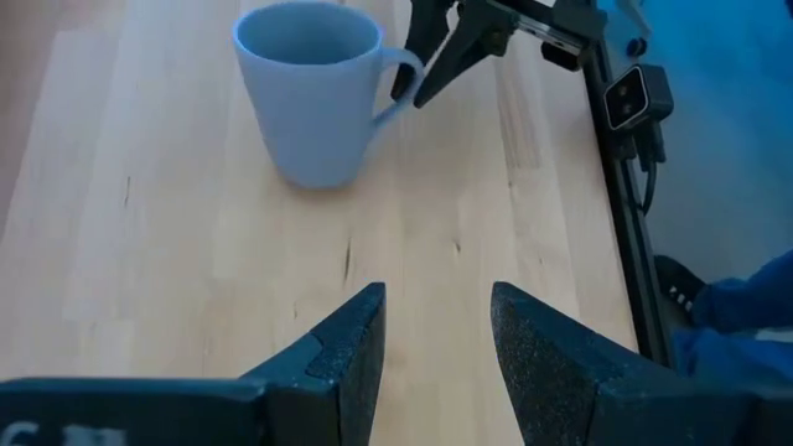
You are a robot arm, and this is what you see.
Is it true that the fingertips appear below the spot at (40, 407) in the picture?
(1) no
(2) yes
1
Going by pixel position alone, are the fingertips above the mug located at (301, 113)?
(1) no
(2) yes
1
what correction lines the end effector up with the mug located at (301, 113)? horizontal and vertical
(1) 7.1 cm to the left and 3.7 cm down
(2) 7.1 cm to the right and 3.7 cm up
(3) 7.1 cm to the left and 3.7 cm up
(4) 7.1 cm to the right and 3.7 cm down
3
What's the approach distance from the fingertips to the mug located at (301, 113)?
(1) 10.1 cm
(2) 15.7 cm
2
